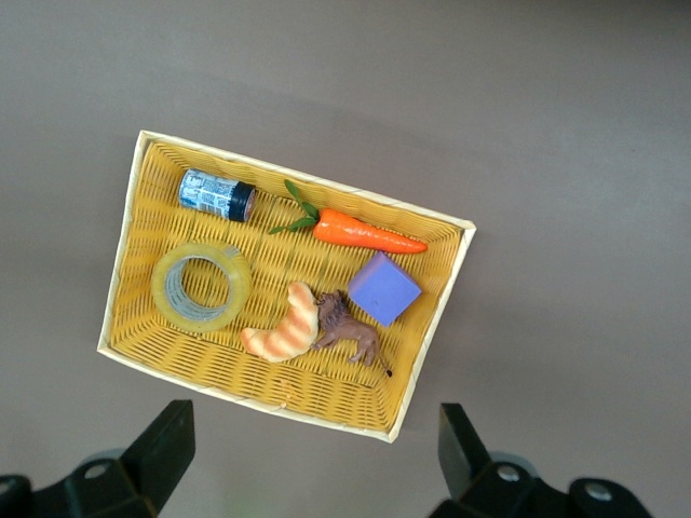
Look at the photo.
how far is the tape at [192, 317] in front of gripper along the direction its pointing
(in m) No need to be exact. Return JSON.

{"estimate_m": 0.35}

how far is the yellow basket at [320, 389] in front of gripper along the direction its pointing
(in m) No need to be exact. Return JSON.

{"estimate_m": 0.38}

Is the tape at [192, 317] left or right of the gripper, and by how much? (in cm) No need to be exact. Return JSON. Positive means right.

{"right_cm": -18}

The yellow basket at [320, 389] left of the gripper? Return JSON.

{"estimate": true}

